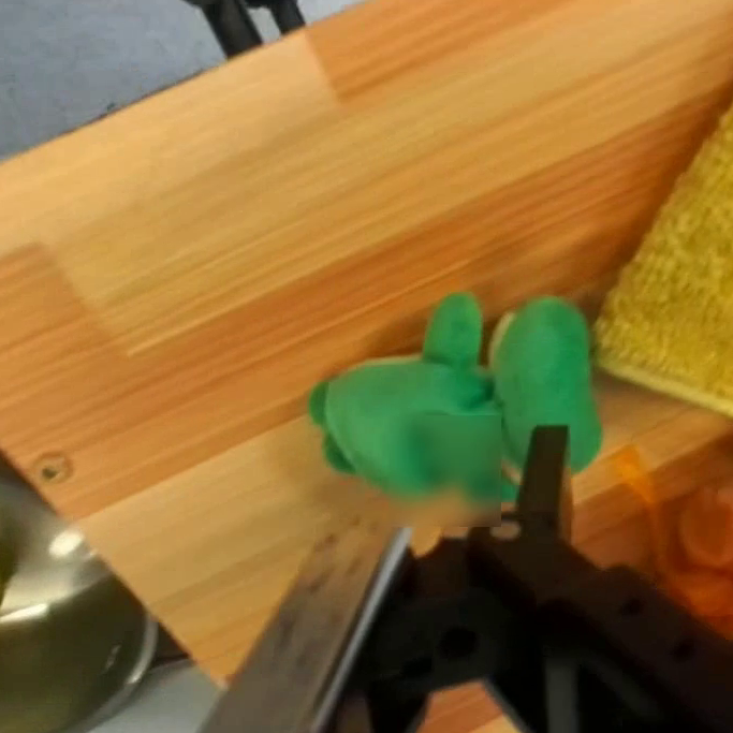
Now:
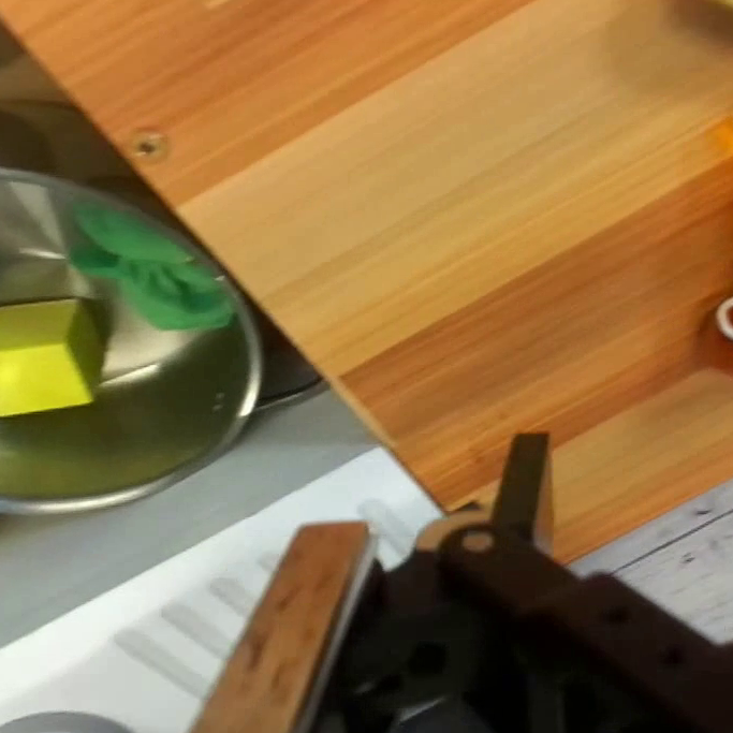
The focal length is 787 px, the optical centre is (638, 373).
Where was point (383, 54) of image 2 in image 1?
[294, 393]
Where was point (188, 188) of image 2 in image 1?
[84, 506]
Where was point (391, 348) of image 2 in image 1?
hidden
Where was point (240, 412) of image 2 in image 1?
[132, 677]
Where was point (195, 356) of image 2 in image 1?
[94, 603]
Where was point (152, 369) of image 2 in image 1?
[42, 609]
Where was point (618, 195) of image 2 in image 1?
hidden
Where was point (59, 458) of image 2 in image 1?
out of view
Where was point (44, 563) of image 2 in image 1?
out of view
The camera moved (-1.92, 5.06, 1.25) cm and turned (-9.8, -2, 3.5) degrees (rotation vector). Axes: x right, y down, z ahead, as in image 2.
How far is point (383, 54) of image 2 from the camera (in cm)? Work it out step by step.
Match in image 1: (294, 393)
Lens distortion: small
Without the rotation = (294, 393) rotated by (9.8, 2, -3.5) degrees = (321, 278)
Parallax in y = 278 - 54 = 224 px
Pixels from centre = 278 - 373 = -95 px
Depth = (focal length · move down - pixels from centre · move ahead) / parallax = (787 · 5.06 - (-95) · 1.25) / 224 = (3982.22 - (-118.75)) / 224 = 4100.97 / 224 = 18.3 cm
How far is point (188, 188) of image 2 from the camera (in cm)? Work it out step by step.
Match in image 1: (84, 506)
Lens distortion: small
Without the rotation = (84, 506) rotated by (9.8, 2, -3.5) degrees = (138, 400)
Parallax in y = 400 - 188 = 212 px
Pixels from centre = 400 - 373 = 27 px
Depth = (focal length · move down - pixels from centre · move ahead) / parallax = (787 · 5.06 - 27 · 1.25) / 212 = (3982.22 - 33.75) / 212 = 3948.47 / 212 = 18.6 cm
